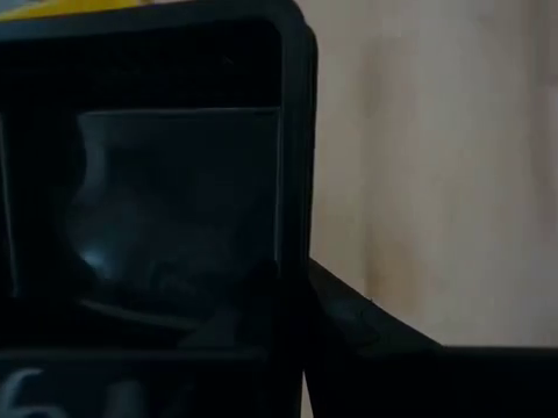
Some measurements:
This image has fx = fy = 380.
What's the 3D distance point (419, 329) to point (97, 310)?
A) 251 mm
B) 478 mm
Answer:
A) 251 mm
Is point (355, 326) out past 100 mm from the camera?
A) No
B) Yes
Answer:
A) No
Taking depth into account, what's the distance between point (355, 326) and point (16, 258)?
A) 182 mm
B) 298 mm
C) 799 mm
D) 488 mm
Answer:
A) 182 mm
